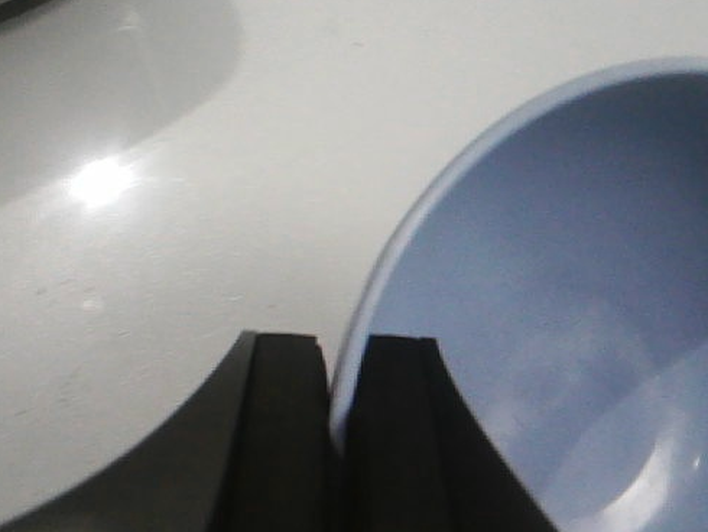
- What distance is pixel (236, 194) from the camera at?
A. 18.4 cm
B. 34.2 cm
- B
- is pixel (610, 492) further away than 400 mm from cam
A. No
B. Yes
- A
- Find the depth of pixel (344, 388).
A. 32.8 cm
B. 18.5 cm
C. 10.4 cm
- C
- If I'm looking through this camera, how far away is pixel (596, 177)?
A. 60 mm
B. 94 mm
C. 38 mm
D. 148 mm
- D
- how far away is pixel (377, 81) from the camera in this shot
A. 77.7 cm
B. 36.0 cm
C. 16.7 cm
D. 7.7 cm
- B
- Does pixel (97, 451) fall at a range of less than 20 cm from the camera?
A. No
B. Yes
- A
